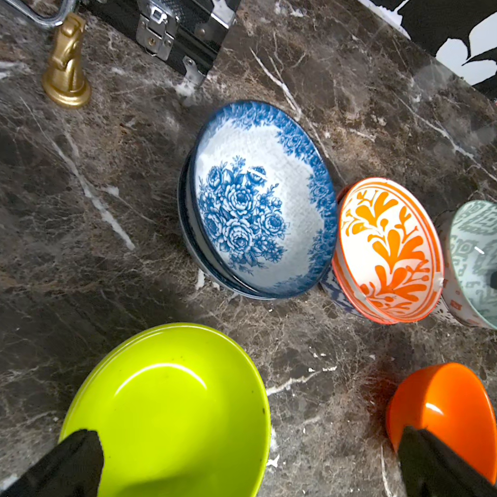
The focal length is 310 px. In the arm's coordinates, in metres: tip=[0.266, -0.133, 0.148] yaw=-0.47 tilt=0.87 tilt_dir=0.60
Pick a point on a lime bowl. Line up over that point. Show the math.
Lime bowl: at (172, 397)
Where the gripper would land: (153, 399)
Error right in the image: about 0.013 m
Error up in the image: about 0.000 m
Image right, in the arm's axes = (cos(yaw), sin(yaw)) = (cos(-0.47), sin(-0.47)) = (0.892, -0.453)
Image up, in the arm's axes = (-sin(yaw), cos(yaw)) = (0.453, 0.892)
Move = error right * image right + error up * image up = 0.013 * (0.892, -0.453) + 0.000 * (0.453, 0.892) = (0.012, -0.006) m
Target = tip + move = (0.266, -0.133) + (0.012, -0.006) = (0.278, -0.139) m
Distance to move = sqrt(0.012^2 + (-0.006)^2) = 0.013 m
Lined up already (within 0.02 m)? 0.013 < 0.02, so yes
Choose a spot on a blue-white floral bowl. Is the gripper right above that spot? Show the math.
Blue-white floral bowl: at (259, 175)
Where the gripper would land: (153, 399)
Error right in the image: about 0.062 m
Error up in the image: about 0.152 m
Image right, in the arm's axes = (cos(yaw), sin(yaw)) = (cos(-0.47), sin(-0.47)) = (0.892, -0.453)
Image up, in the arm's axes = (-sin(yaw), cos(yaw)) = (0.453, 0.892)
Move = error right * image right + error up * image up = 0.062 * (0.892, -0.453) + 0.152 * (0.453, 0.892) = (0.124, 0.107) m
Target = tip + move = (0.266, -0.133) + (0.124, 0.107) = (0.390, -0.026) m
Distance to move = sqrt(0.124^2 + 0.107^2) = 0.164 m
Lined up (within 0.02 m)? 0.164 >= 0.02, so no
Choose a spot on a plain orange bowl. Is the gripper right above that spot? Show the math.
Plain orange bowl: at (439, 401)
Where the gripper would land: (153, 399)
Error right in the image: about 0.278 m
Error up in the image: about -0.015 m
Image right, in the arm's axes = (cos(yaw), sin(yaw)) = (cos(-0.47), sin(-0.47)) = (0.892, -0.453)
Image up, in the arm's axes = (-sin(yaw), cos(yaw)) = (0.453, 0.892)
Move = error right * image right + error up * image up = 0.278 * (0.892, -0.453) + (-0.015) * (0.453, 0.892) = (0.241, -0.139) m
Target = tip + move = (0.266, -0.133) + (0.241, -0.139) = (0.507, -0.272) m
Distance to move = sqrt(0.241^2 + (-0.139)^2) = 0.278 m
Lined up (within 0.02 m)? 0.278 >= 0.02, so no
